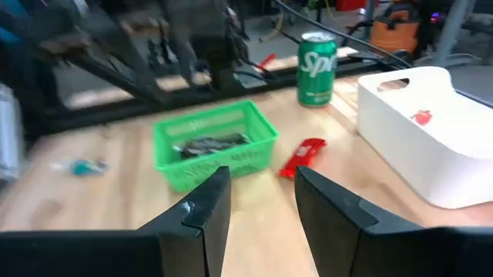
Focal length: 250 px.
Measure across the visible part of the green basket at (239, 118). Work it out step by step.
Actual size ≈ 15.1 cm
Edges: (155, 161), (274, 128)
Apparent size = √((274 − 155)² + (161 − 128)²) = 123 px
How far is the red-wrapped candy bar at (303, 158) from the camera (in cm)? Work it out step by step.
Actual size ≈ 2.9 cm
Edges: (294, 151), (310, 164)
Apparent size = √((310 − 294)² + (164 − 151)²) = 21 px
Depth = focal length × actual size / apparent size = 250 × 2.9 / 21 = 34.5 cm
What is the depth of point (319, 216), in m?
0.082
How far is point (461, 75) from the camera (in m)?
2.294
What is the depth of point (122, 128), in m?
0.469
